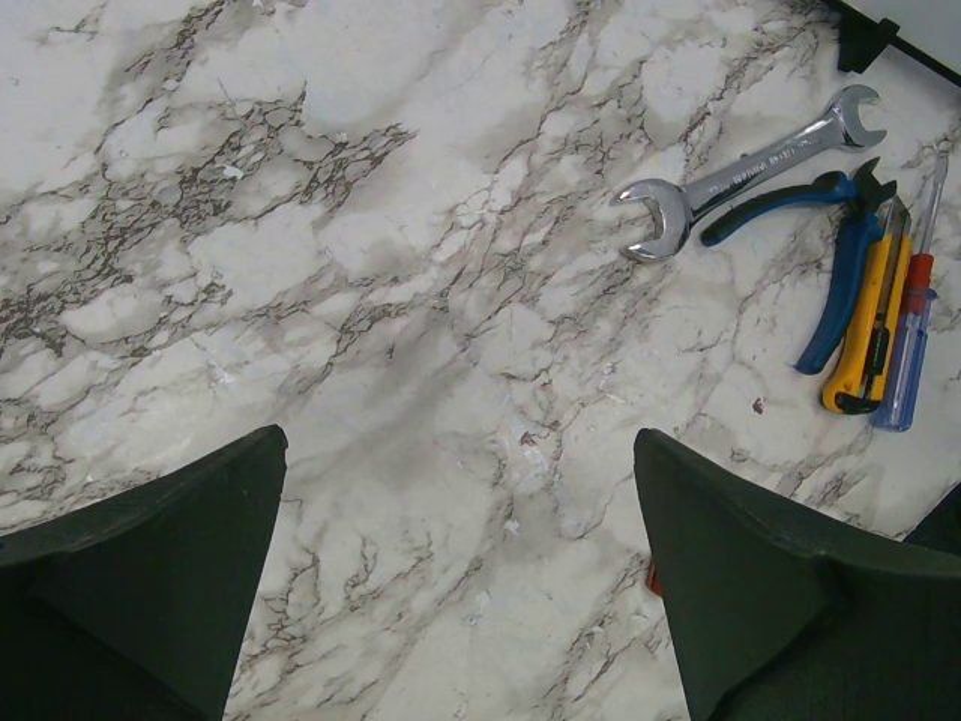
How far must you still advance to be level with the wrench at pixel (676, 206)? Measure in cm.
20.9 centimeters.

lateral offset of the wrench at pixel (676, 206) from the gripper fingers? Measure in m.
Right by 0.118 meters.

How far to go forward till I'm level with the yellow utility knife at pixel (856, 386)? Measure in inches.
5.6 inches.

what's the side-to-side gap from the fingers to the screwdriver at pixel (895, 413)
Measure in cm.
Right by 26.9 centimeters.

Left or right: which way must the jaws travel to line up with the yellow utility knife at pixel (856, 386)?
Right.

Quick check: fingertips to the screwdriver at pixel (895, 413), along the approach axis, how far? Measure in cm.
13.4 centimeters.

